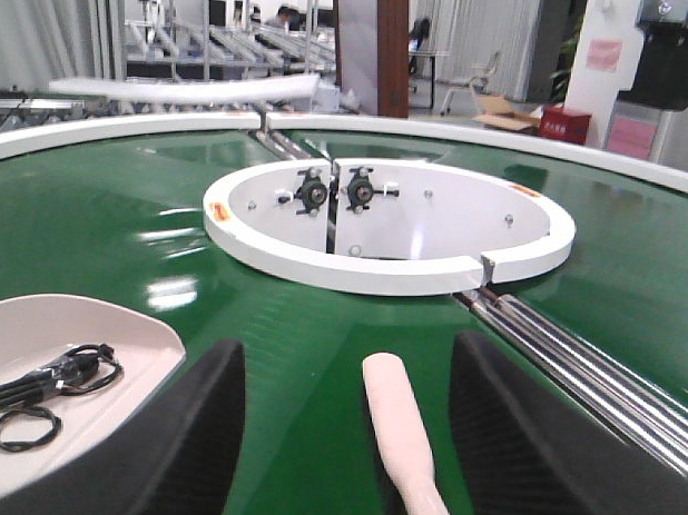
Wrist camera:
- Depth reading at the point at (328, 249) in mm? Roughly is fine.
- 1256 millimeters
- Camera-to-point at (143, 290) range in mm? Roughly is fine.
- 696 millimeters
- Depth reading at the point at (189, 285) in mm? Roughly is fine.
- 716 millimeters
